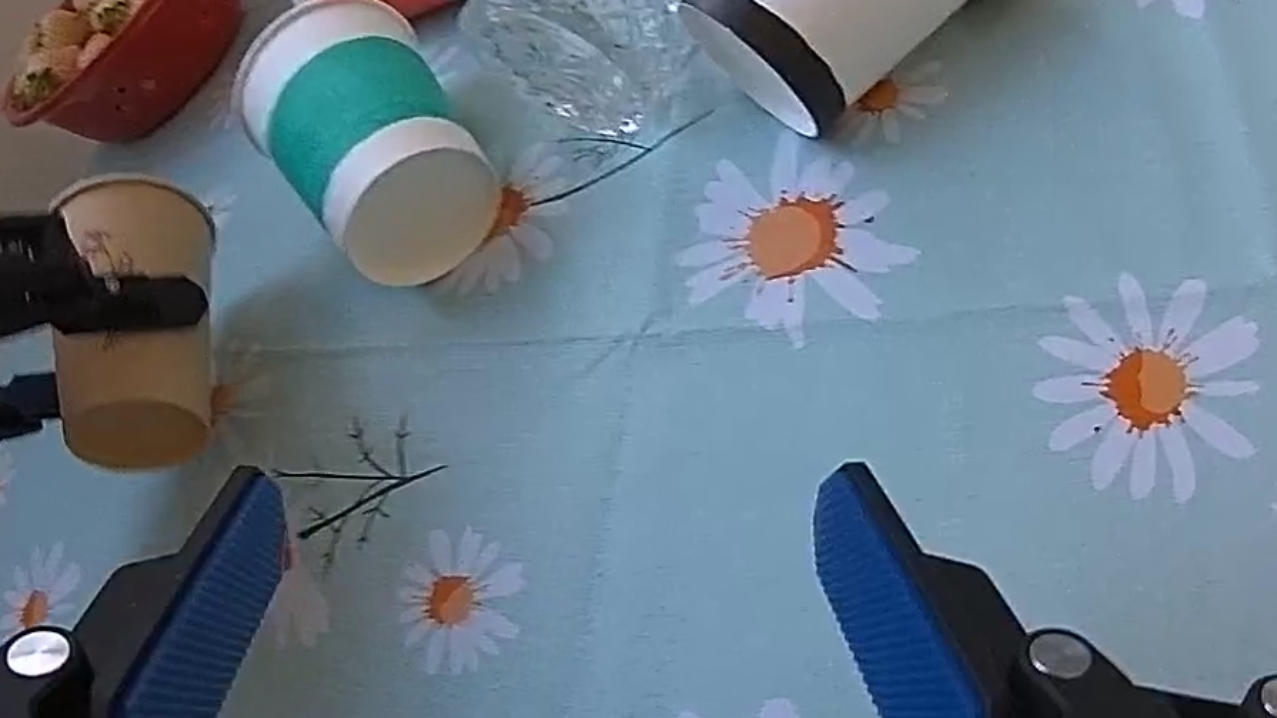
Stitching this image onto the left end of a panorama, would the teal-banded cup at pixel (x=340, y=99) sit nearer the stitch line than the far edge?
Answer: no
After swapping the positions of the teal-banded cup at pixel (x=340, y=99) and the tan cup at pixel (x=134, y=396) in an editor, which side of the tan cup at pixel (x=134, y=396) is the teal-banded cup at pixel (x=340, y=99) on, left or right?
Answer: left
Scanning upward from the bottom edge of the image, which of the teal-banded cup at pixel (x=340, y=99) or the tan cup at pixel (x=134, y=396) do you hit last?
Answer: the teal-banded cup
